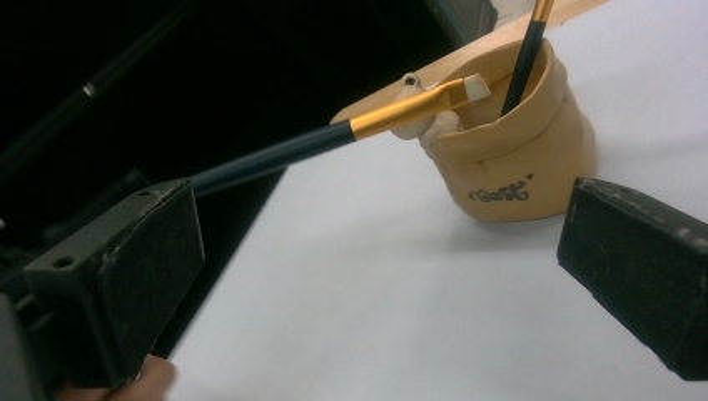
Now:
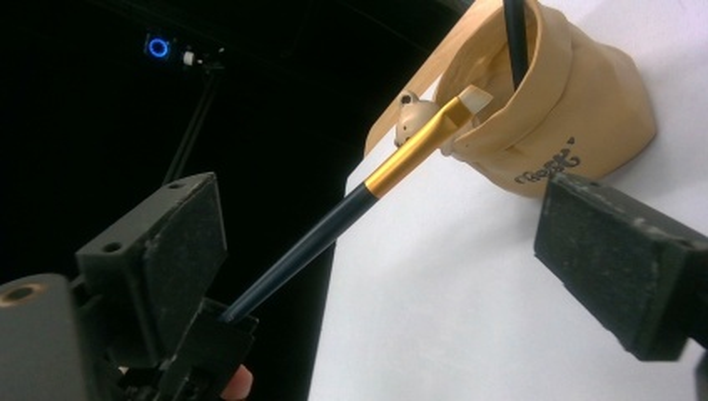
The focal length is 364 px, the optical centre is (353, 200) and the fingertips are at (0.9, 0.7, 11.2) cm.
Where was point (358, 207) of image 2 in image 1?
[333, 140]
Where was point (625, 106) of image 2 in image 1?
[579, 166]
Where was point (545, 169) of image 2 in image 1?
[498, 193]
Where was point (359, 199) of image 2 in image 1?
[338, 133]
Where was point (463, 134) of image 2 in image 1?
[446, 133]
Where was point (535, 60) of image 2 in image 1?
[533, 94]
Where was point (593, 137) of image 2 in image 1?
[546, 181]
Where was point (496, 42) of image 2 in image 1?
[501, 70]
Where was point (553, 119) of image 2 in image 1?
[525, 151]
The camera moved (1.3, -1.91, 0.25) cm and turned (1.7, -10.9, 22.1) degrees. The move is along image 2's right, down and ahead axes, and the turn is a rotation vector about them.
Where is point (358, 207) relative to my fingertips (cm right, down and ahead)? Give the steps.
Match in image 1: (333, 140)
Lens distortion: small
With the camera's turn undone = (333, 140) rotated by (-1.7, 10.9, -22.1) degrees = (382, 149)
Shift in y = 149 - 207 = -58 px
Pixels from centre = 149 - 200 = -51 px
Depth = (focal length · move down - pixels from centre · move ahead) / shift = (364 · (-1.91) - (-51) · 0.25) / (-58) = (-695.24 - (-12.75)) / (-58) = -682.49 / (-58) = 11.8 cm
Right of the camera = (x - centre x) · depth / focal length = (358 - 353) · 11.8 / 364 = 0.2 cm
Down from the camera = (y - centre y) · depth / focal length = (207 - 200) · 11.8 / 364 = 0.2 cm
Offset = (right, down, depth) - fingertips = (0.2, 0.2, 11.8) - (0.9, 0.7, 11.2) = (-0.7, -0.5, 0.6) cm
Is that point where the fingertips would close? maybe
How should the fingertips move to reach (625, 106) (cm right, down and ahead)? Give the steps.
Match in image 1: (579, 166)
Lens distortion: small
With the camera's turn undone = (579, 166) rotated by (-1.7, 10.9, -22.1) degrees = (652, 64)
Shift in y = 64 - 106 = -42 px
Pixels from centre = 64 - 200 = -136 px
Depth = (focal length · move down - pixels from centre · move ahead) / shift = (364 · (-1.91) - (-136) · 0.25) / (-42) = (-695.24 - (-34)) / (-42) = -661.24 / (-42) = 15.7 cm
Right of the camera ≈ 11.9 cm
Down from the camera ≈ -4.1 cm
Offset = (right, down, depth) - fingertips = (11.9, -4.1, 15.7) - (0.9, 0.7, 11.2) = (11.0, -4.8, 4.5) cm
Is that point where the fingertips would close? no
